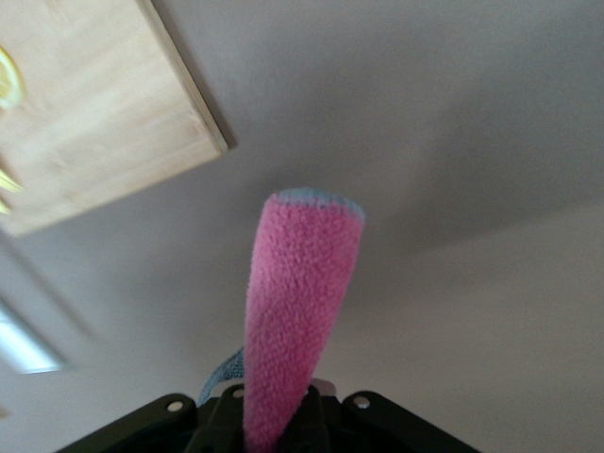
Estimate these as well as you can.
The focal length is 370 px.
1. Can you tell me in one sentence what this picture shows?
A black gripper holds a pink, fuzzy cloth over a grey surface, with part of a pale wooden board and some yellow slices at the upper left.
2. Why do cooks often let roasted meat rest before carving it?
Resting helps the meat hold on to its juices when it is cut.
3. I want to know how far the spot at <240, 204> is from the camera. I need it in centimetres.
around 33.5 cm
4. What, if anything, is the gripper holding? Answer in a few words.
A fuzzy pink cloth
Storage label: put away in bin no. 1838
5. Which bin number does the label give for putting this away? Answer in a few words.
Bin no. 1838
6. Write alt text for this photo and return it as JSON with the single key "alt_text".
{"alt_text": "A black gripper holding a fuzzy pink cloth with a blue-grey edge above a grey surface, with a light wooden board and yellow slices in the corner."}
